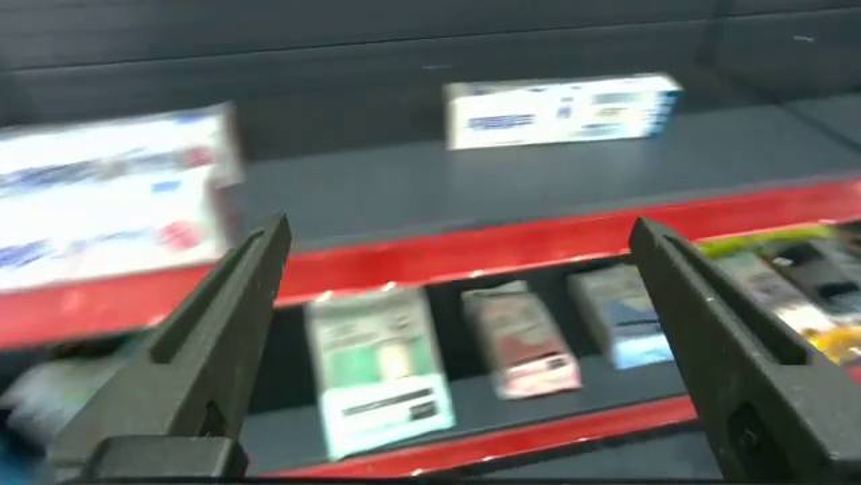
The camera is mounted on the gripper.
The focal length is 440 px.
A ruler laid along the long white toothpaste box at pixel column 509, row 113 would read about 22.4 cm.
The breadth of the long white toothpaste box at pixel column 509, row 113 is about 6.2 cm.
